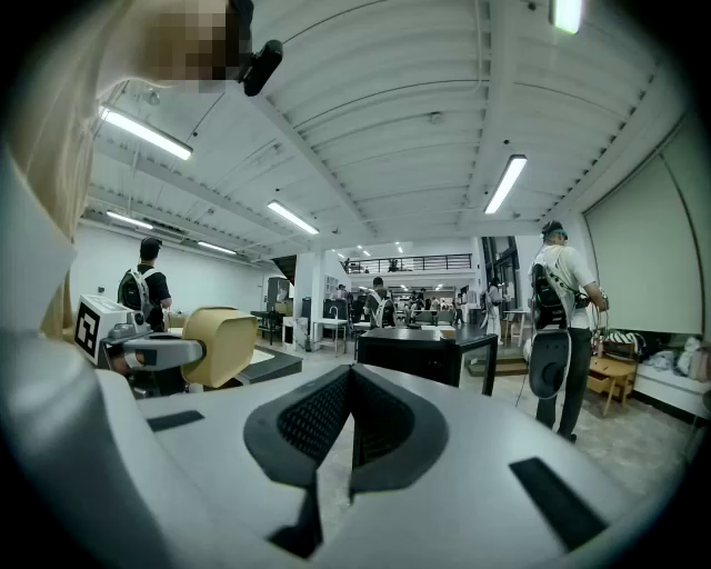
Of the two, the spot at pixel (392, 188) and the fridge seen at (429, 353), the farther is the spot at pixel (392, 188).
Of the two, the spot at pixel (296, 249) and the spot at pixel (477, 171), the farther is the spot at pixel (296, 249).
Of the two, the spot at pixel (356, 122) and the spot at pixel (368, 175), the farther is the spot at pixel (368, 175).
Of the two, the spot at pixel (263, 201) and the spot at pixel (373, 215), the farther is the spot at pixel (373, 215).
